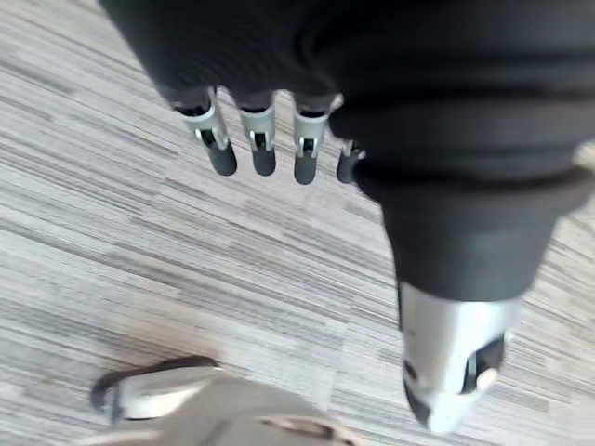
(1) How far off is the grey striped carpet at pixel [186, 252] from whoever took this picture? Answer in a sentence.
Solution: The distance from the camera to the grey striped carpet at pixel [186, 252] is 500 millimetres.
(2) What's the range from the camera to the spot at pixel [94, 68]? Answer in a sentence.
Solution: The camera sees the spot at pixel [94, 68] at a depth of 523 millimetres.
(3) Can you tell how far the spot at pixel [280, 338] is from the camera? Answer in a sentence.
Solution: The spot at pixel [280, 338] has a depth from the camera of 516 millimetres.
(4) Which is nearer in depth, the spot at pixel [215, 43] or the spot at pixel [578, 48]? Answer in a sentence.
Solution: Checking the spot at pixel [215, 43] against the spot at pixel [578, 48], the one with less depth is the spot at pixel [578, 48].
(5) I'm checking: the spot at pixel [23, 165] further than 730 millimetres from the camera? Write 1 for yes and 0 for no.
Solution: 0
